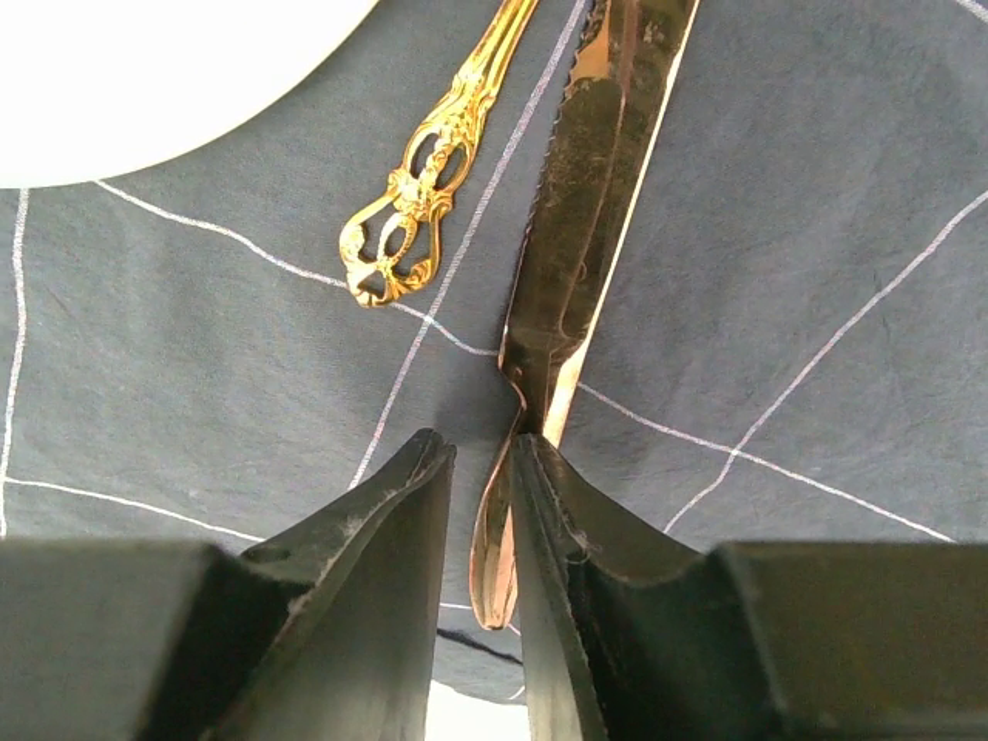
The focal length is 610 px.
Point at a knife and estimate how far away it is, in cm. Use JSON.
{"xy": [629, 53], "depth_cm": 10.3}
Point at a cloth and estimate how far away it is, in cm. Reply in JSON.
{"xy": [788, 377], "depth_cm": 14.4}
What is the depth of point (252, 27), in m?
0.097
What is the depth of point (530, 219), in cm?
12.2
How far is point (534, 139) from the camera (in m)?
0.114
